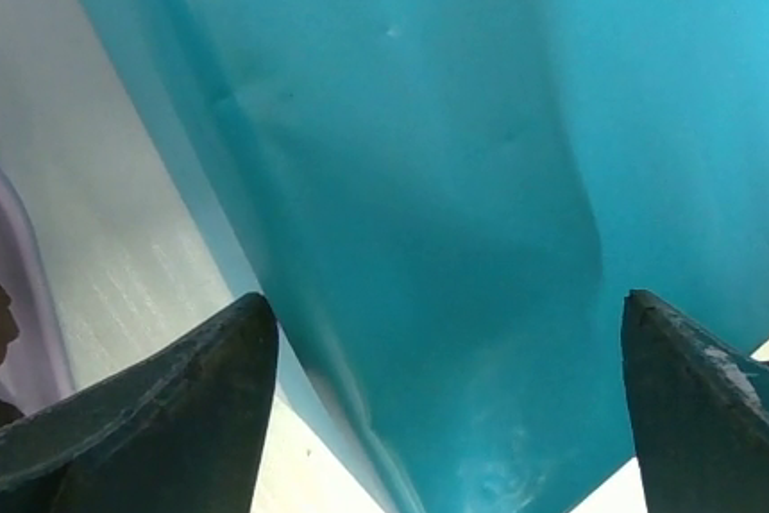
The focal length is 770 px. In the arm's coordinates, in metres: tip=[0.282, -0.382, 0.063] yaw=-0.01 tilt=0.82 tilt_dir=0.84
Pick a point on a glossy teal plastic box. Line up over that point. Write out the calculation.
Glossy teal plastic box: at (492, 43)
Where the gripper would land: (447, 302)
Error right in the image ≈ 0.000 m
Error up in the image ≈ 0.050 m
Image right, in the arm's axes = (cos(yaw), sin(yaw)) = (cos(-0.01), sin(-0.01)) = (1.000, -0.010)
Image up, in the arm's axes = (-sin(yaw), cos(yaw)) = (0.010, 1.000)
Move = error right * image right + error up * image up = 0.000 * (1.000, -0.010) + 0.050 * (0.010, 1.000) = (0.001, 0.050) m
New position = tip + move = (0.282, -0.382) + (0.001, 0.050) = (0.283, -0.332) m
Length of the move = sqrt(0.001^2 + 0.050^2) = 0.050 m
Lined up before moving (within 0.02 m)? 0.050 >= 0.02, so no
